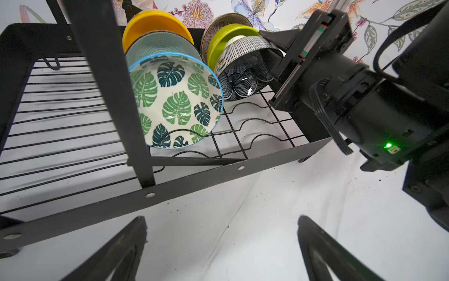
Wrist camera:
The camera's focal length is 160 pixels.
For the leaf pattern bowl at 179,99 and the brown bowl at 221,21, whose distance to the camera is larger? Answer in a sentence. Given the leaf pattern bowl at 179,99 and the brown bowl at 221,21, the farther one from the lens is the brown bowl.
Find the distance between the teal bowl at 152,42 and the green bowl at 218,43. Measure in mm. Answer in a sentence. In the real scene, the teal bowl at 152,42 and the green bowl at 218,43 are separated by 103 mm, point to point.
